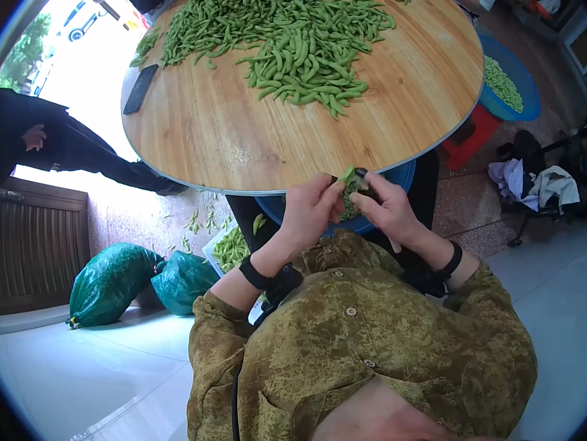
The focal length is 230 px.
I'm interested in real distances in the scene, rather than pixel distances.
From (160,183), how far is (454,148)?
1681 millimetres

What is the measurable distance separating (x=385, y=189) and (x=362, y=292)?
0.464 feet

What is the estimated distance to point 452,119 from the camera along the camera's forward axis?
13.01 inches

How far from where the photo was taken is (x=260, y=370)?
0.179 meters

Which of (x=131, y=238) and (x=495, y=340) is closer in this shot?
(x=495, y=340)

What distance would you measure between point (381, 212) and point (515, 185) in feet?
3.375

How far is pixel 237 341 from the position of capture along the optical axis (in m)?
0.265

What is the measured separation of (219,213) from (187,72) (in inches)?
34.88

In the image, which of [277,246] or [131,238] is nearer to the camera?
[277,246]

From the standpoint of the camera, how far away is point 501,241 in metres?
0.941

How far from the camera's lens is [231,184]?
0.394 meters

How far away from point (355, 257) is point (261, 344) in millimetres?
251

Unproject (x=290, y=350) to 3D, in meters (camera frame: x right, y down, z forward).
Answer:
(-0.004, 0.126, 0.193)

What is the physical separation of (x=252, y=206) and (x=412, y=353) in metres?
0.469

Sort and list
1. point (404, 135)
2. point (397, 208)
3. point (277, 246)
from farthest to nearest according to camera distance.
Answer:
1. point (404, 135)
2. point (277, 246)
3. point (397, 208)

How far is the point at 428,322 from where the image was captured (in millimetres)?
193

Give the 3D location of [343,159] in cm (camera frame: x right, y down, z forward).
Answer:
(8.4, -10.3, 36.4)

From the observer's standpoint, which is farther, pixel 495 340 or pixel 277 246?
pixel 277 246

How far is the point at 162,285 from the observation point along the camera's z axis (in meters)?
1.039

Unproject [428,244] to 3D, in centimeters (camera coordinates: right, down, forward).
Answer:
(20.2, 3.7, 29.4)

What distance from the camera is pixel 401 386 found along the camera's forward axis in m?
0.124

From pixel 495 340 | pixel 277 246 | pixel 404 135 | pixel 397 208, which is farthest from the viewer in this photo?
pixel 404 135

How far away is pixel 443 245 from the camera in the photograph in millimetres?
294
